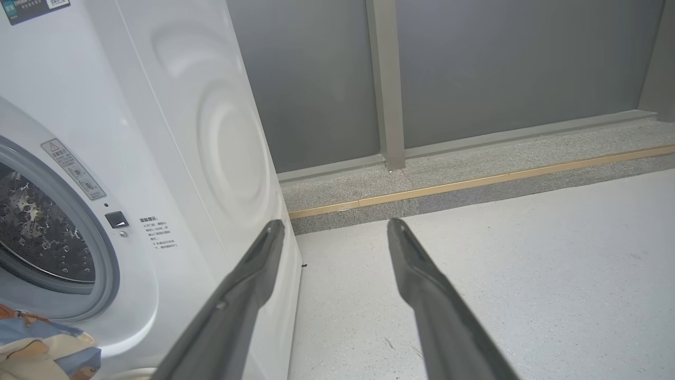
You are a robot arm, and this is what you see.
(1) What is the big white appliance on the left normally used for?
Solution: Washing clothes
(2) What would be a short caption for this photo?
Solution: Gripper beside a white washing machine
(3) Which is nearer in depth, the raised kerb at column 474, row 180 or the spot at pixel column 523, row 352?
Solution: spot at pixel column 523, row 352
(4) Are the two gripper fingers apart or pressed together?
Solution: Apart
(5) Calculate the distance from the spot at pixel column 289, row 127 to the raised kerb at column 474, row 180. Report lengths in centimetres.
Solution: 87.0
